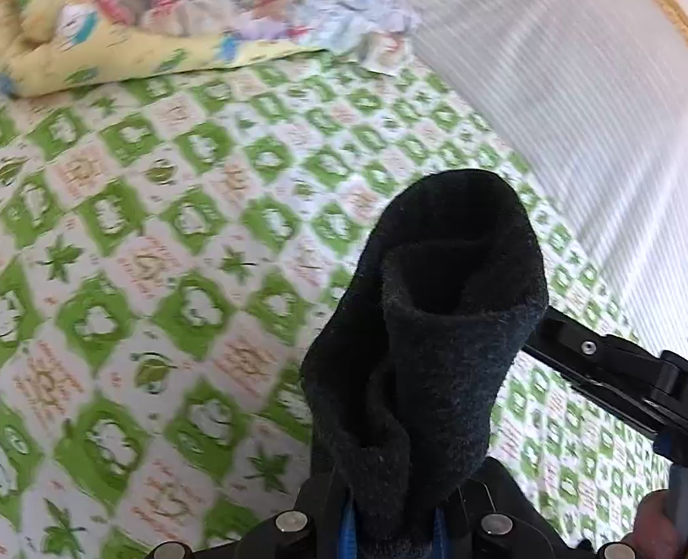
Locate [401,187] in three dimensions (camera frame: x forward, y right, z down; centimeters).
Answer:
(41.7, 5.9, -9.7)

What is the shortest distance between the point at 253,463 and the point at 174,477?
0.046 meters

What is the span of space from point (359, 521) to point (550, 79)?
598mm

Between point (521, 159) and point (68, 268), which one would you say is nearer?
point (68, 268)

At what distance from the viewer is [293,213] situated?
311mm

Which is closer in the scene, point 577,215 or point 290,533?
point 290,533

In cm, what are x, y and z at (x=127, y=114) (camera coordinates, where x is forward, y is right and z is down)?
(25.6, -16.4, -12.8)

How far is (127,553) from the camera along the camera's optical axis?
132 millimetres

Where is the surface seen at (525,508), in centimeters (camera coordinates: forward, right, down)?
(7.6, 4.1, 5.2)

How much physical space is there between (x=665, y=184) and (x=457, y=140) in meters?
0.342

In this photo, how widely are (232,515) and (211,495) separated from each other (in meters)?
0.015

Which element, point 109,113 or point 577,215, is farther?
point 577,215

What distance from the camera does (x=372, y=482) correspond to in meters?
0.080

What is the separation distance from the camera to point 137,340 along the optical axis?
0.195 metres

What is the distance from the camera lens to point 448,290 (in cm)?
9.1

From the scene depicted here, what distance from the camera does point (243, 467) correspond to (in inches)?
7.56

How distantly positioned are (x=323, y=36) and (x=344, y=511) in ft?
1.473

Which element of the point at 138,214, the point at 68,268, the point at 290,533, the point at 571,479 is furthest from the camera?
the point at 571,479

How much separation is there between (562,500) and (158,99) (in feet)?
1.761

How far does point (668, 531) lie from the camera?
0.108 meters

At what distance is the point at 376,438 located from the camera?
85 millimetres

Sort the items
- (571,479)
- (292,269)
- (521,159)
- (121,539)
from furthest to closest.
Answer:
(521,159), (571,479), (292,269), (121,539)

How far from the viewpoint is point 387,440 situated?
0.270ft
